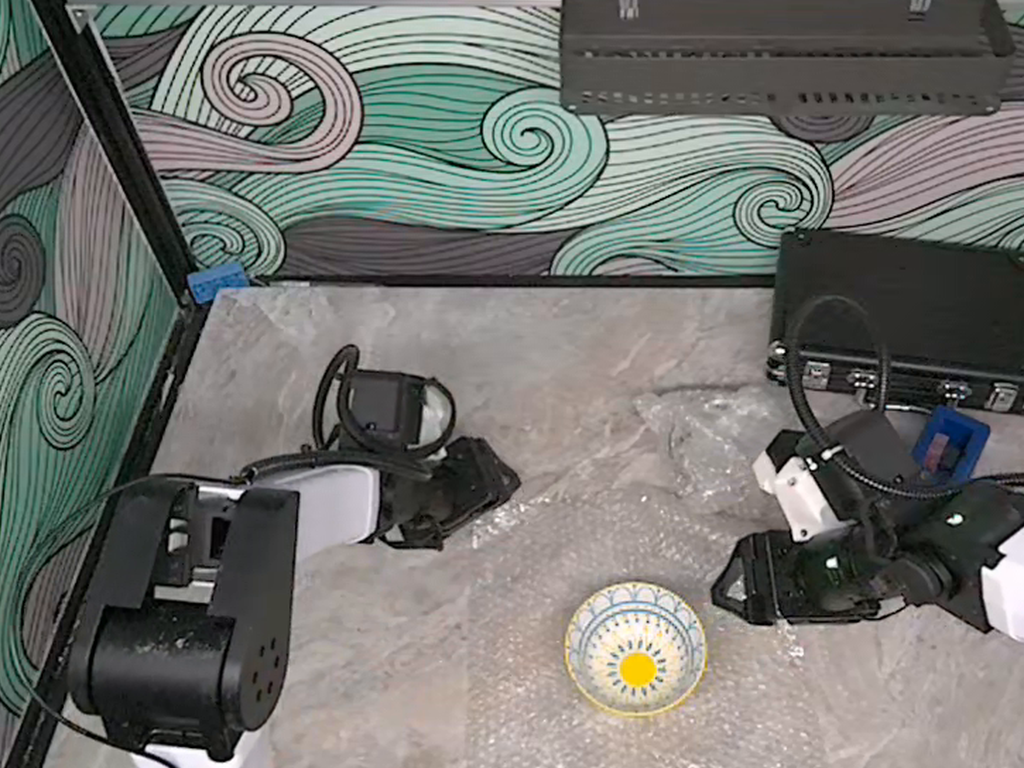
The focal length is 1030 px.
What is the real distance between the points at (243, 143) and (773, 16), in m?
0.593
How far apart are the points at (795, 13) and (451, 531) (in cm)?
58.5
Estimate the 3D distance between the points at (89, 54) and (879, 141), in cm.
83.1
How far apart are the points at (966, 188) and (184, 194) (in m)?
0.907
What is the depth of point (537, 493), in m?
1.046
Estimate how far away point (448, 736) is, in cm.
88.9
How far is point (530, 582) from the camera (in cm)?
98.0
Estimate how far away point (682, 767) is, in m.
0.863
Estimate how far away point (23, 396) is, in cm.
95.7
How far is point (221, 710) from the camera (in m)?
0.517
